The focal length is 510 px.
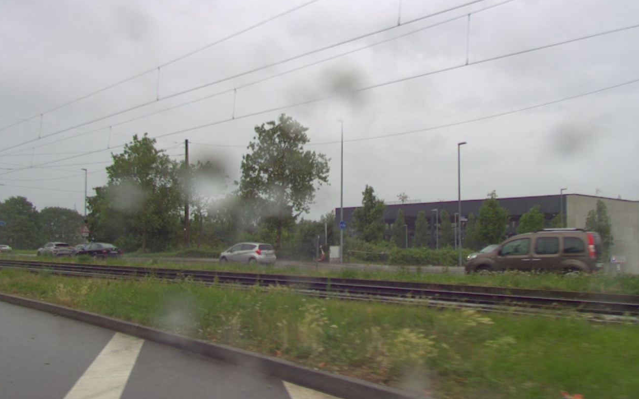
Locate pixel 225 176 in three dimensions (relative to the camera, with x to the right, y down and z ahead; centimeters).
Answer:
(-912, -220, 4941)

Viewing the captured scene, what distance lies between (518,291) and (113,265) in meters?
20.7

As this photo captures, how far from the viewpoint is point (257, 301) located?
8.23 m

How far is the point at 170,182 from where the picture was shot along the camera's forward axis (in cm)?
5654

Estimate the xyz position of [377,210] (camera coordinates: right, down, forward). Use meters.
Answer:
(5.32, 0.96, 47.94)

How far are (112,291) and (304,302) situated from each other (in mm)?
4422

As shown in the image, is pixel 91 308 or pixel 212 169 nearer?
pixel 91 308

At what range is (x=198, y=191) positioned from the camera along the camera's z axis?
1843 inches

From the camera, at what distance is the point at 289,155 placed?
3992cm

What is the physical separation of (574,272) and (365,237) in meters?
34.9

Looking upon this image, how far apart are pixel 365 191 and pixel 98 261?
2769 cm

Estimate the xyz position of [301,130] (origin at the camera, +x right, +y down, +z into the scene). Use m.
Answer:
(-1.46, -5.18, 39.97)

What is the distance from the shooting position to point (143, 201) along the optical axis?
54515mm

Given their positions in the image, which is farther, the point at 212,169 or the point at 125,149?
the point at 125,149

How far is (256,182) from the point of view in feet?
135

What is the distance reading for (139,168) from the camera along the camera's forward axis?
54041mm

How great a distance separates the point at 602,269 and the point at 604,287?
378 centimetres

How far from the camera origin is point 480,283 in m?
13.8

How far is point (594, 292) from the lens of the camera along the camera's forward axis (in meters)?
11.9

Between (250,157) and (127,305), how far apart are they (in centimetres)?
3429

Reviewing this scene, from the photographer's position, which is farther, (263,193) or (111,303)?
(263,193)

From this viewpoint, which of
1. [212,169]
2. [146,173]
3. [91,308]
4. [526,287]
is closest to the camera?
[91,308]

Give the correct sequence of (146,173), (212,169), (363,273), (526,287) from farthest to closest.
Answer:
(146,173), (212,169), (363,273), (526,287)
